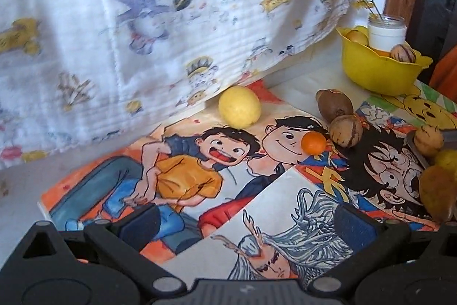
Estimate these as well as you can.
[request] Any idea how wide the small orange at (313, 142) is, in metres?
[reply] I'd estimate 0.033 m.
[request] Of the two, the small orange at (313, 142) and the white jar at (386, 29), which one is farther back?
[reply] The white jar, it's more distant.
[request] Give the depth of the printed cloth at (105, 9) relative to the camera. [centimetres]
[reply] I'd estimate 17.8 cm.
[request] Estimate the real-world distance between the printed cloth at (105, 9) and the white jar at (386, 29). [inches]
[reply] The distance is about 18.9 in.
